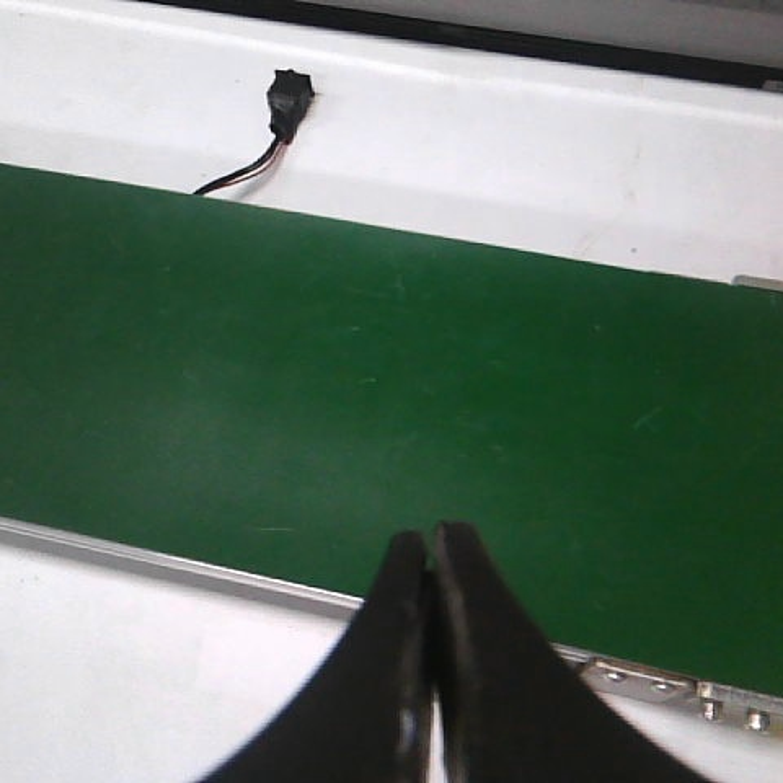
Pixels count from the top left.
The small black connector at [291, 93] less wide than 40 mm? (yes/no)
Yes.
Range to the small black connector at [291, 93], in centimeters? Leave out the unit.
44.0
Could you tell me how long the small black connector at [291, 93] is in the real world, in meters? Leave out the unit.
0.037
